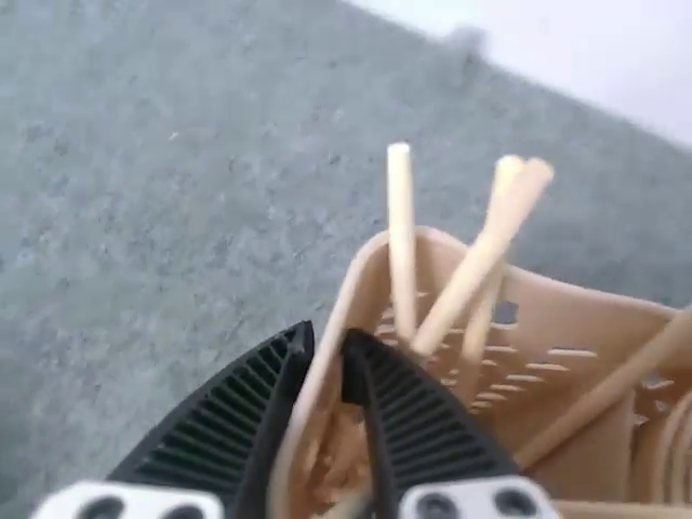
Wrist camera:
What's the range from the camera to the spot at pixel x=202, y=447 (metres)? 0.087 m
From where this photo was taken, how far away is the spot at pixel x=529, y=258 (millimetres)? 286 mm
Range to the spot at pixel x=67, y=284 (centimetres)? 28.5 cm
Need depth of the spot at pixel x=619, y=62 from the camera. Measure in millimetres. 296 mm
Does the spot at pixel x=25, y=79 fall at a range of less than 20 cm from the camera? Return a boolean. false
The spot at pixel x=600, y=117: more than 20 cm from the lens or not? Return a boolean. true
